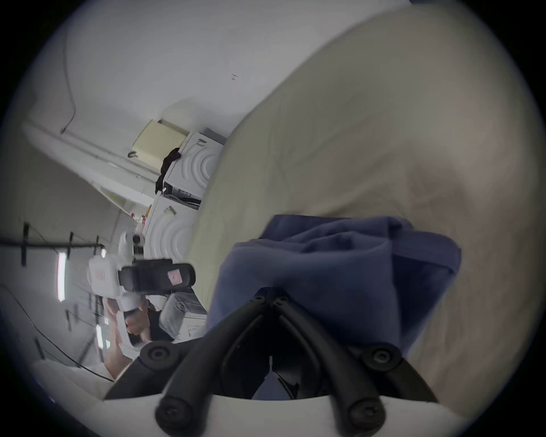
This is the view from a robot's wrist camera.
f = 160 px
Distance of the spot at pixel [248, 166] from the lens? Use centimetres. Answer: 42.1
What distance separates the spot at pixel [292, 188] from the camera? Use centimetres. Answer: 21.6
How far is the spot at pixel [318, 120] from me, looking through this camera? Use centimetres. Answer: 22.4
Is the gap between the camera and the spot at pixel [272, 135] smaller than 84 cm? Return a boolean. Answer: true
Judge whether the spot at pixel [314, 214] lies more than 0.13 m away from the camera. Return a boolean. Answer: true
